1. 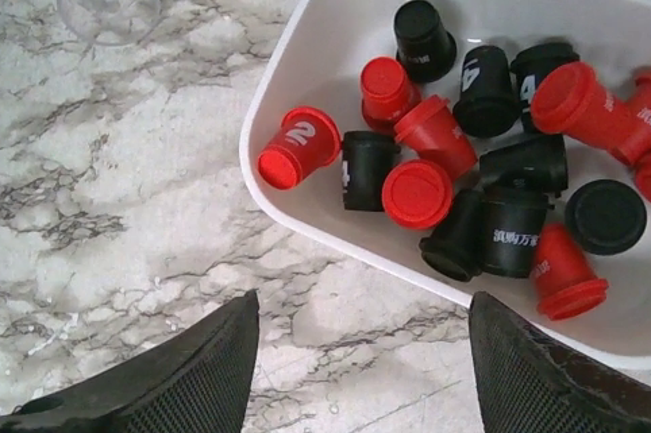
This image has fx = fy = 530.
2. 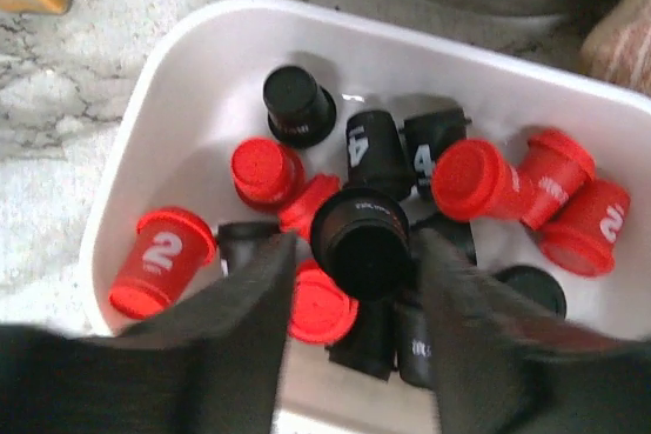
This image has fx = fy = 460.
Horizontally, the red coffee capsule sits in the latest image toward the left.
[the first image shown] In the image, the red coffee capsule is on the right.
